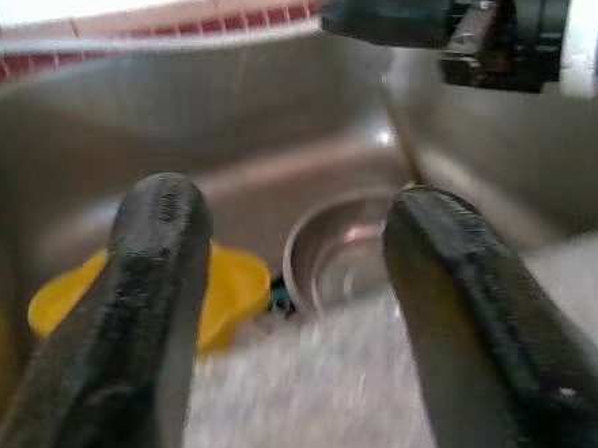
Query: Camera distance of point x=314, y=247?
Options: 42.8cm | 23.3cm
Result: 42.8cm
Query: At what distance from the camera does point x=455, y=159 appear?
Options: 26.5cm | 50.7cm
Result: 50.7cm
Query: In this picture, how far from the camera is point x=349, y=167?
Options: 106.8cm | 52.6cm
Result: 52.6cm
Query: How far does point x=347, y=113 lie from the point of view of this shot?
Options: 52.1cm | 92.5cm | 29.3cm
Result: 52.1cm
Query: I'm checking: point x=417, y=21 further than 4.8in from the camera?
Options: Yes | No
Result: Yes
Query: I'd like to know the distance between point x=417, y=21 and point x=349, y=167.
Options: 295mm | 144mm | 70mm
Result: 295mm
